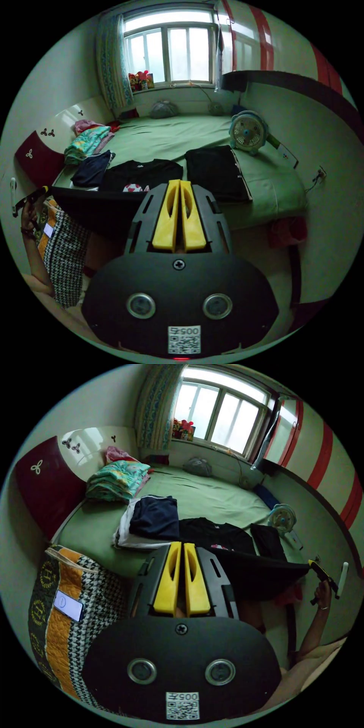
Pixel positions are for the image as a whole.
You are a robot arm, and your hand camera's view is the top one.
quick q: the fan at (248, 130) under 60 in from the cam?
Yes.

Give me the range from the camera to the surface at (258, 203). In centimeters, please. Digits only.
45.8

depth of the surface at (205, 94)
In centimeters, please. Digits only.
127.7

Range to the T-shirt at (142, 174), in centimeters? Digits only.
60.3

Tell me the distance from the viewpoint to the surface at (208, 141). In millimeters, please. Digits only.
826

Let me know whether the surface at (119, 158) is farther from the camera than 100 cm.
No.

